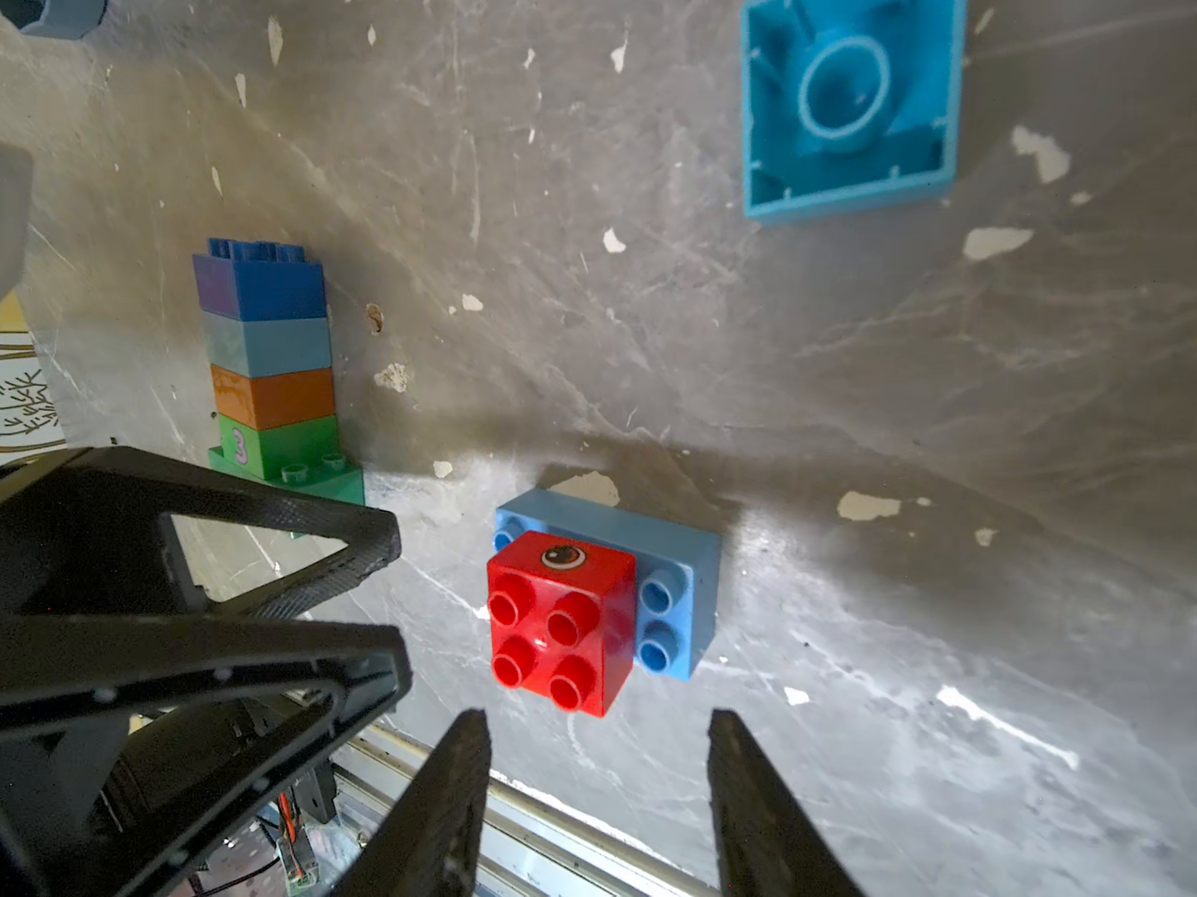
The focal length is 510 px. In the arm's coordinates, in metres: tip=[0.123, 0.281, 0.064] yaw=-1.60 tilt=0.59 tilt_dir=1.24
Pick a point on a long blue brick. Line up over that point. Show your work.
Long blue brick: at (677, 589)
Where the gripper would land: (672, 632)
Offset right in the image ≈ 0.001 m
Offset up in the image ≈ 0.012 m
Image right, in the arm's axes = (cos(yaw), sin(yaw)) = (cos(-1.60), sin(-1.60)) = (-0.029, -1.000)
Image up, in the arm's axes = (-sin(yaw), cos(yaw)) = (1.000, -0.029)
Move = offset right · image right + offset up · image up = 0.001 · (-0.029, -1.000) + 0.012 · (1.000, -0.029) = (0.012, -0.001) m
Target = tip + move = (0.123, 0.281) + (0.012, -0.001) = (0.135, 0.280) m
Distance to move = √(0.012² + (-0.001)²) = 0.012 m
Already lined up (within 0.02 m)? 0.012 < 0.02, so yes
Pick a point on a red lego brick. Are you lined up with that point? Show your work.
Red lego brick: at (560, 622)
Where the gripper would land: (672, 632)
Offset right in the image ≈ -0.020 m
Offset up in the image ≈ 0.006 m
Image right, in the arm's axes = (cos(yaw), sin(yaw)) = (cos(-1.60), sin(-1.60)) = (-0.029, -1.000)
Image up, in the arm's axes = (-sin(yaw), cos(yaw)) = (1.000, -0.029)
Move = offset right · image right + offset up · image up = -0.020 · (-0.029, -1.000) + 0.006 · (1.000, -0.029) = (0.007, 0.020) m
Target = tip + move = (0.123, 0.281) + (0.007, 0.020) = (0.130, 0.301) m
Distance to move = √(0.007² + 0.020²) = 0.021 m
Lined up (within 0.02 m)? 0.021 ≥ 0.02, so no
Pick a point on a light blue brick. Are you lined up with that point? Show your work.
Light blue brick: at (851, 108)
Where the gripper would land: (672, 632)
Offset right in the image ≈ 0.024 m
Offset up in the image ≈ 0.104 m
Image right, in the arm's axes = (cos(yaw), sin(yaw)) = (cos(-1.60), sin(-1.60)) = (-0.029, -1.000)
Image up, in the arm's axes = (-sin(yaw), cos(yaw)) = (1.000, -0.029)
Move = offset right · image right + offset up · image up = 0.024 · (-0.029, -1.000) + 0.104 · (1.000, -0.029) = (0.103, -0.027) m
Target = tip + move = (0.123, 0.281) + (0.103, -0.027) = (0.226, 0.254) m
Distance to move = √(0.103² + (-0.027)²) = 0.106 m
Lined up (within 0.02 m)? 0.106 ≥ 0.02, so no
